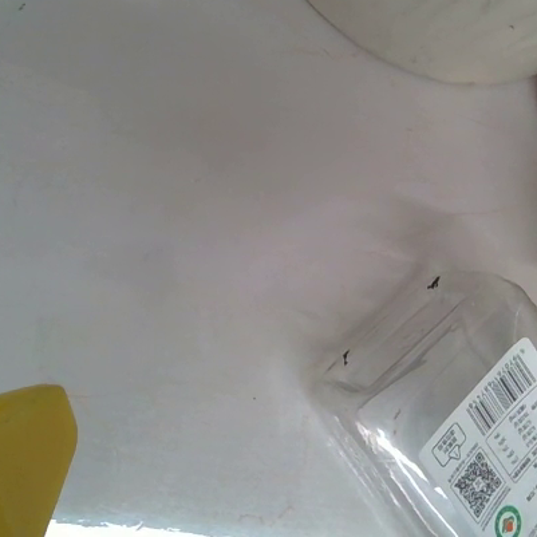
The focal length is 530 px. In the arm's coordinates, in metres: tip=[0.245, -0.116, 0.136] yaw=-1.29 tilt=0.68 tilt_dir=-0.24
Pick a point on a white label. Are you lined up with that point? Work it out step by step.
White label: at (514, 457)
Spot straight below the gripper: (218, 343)
Error right in the picture ≈ 0.099 m
Error up in the picture ≈ -0.040 m
Picture right, in the arm's axes = (cos(yaw), sin(yaw)) = (cos(-1.29), sin(-1.29)) = (0.277, -0.961)
Picture up, in the arm's axes = (-sin(yaw), cos(yaw)) = (0.961, 0.277)
Move = error right · picture right + error up · picture up = 0.099 · (0.277, -0.961) + (-0.040) · (0.961, 0.277) = (-0.011, -0.106) m
Target = tip + move = (0.245, -0.116) + (-0.011, -0.106) = (0.234, -0.222) m
Distance to move = √((-0.011)² + (-0.106)²) = 0.107 m
Lined up (within 0.02 m)? 0.107 ≥ 0.02, so no
